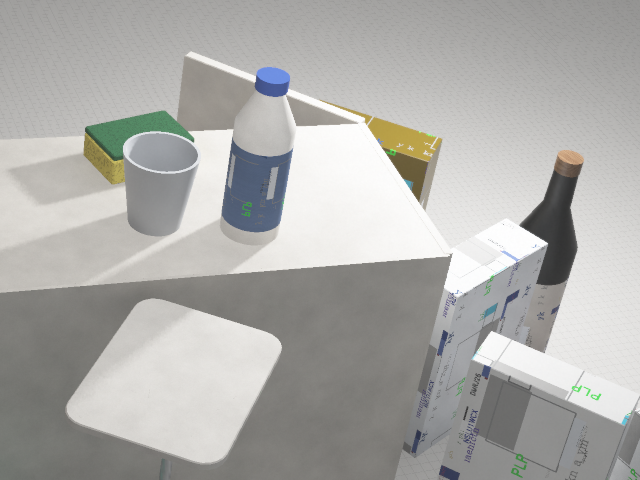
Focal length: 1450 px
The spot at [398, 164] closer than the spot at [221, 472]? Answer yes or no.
No
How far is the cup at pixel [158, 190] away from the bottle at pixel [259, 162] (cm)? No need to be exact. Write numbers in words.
Nine centimetres
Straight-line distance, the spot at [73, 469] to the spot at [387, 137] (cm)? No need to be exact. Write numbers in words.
Sixty centimetres
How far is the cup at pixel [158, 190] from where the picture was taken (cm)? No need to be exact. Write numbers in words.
One hundred thirty centimetres
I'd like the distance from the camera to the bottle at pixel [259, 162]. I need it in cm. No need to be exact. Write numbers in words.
One hundred twenty-nine centimetres
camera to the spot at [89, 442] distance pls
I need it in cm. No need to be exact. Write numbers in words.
One hundred thirty-seven centimetres
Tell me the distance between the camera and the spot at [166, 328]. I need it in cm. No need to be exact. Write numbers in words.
One hundred twenty-five centimetres
